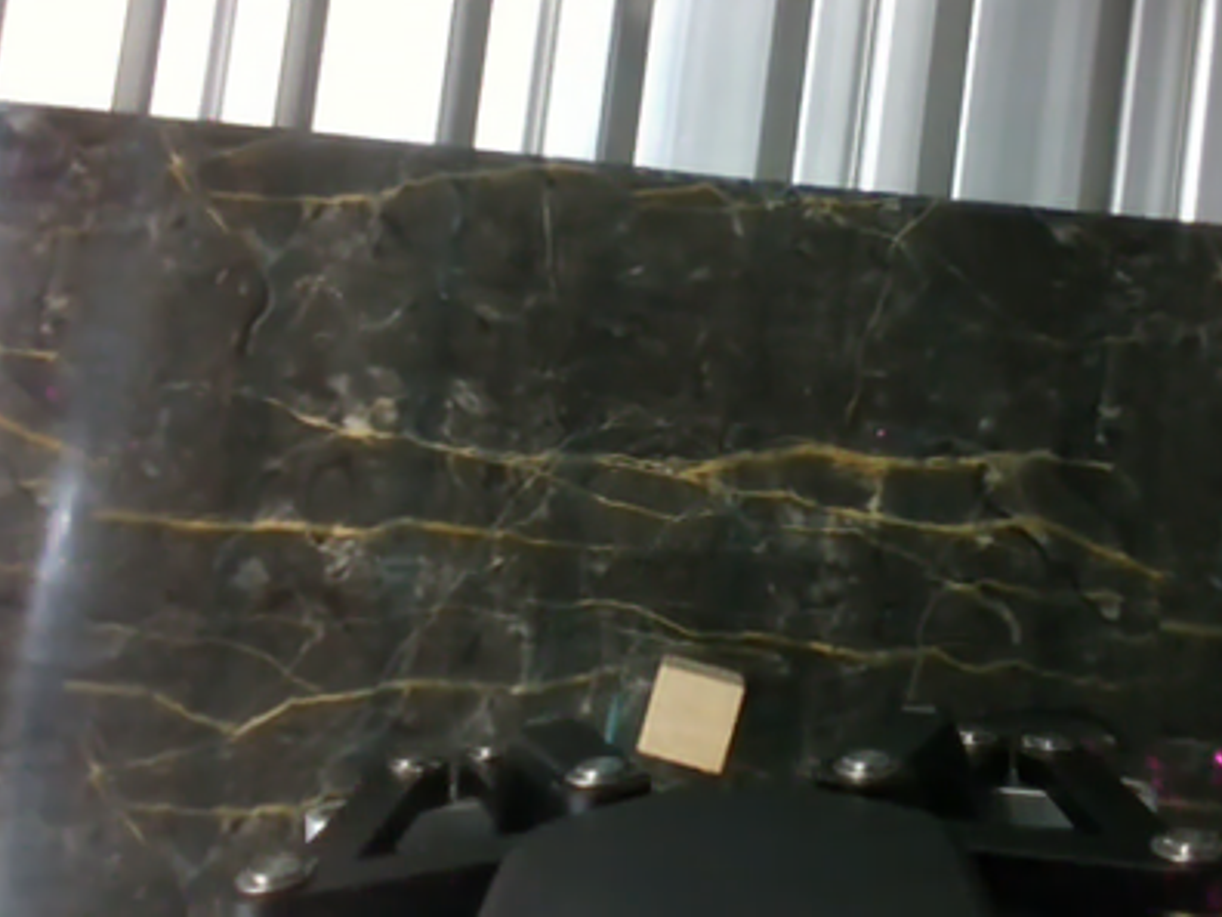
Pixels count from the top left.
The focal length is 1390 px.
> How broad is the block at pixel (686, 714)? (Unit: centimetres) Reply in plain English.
A gripper closing on the block at pixel (686, 714) needs an opening of about 2 centimeters.
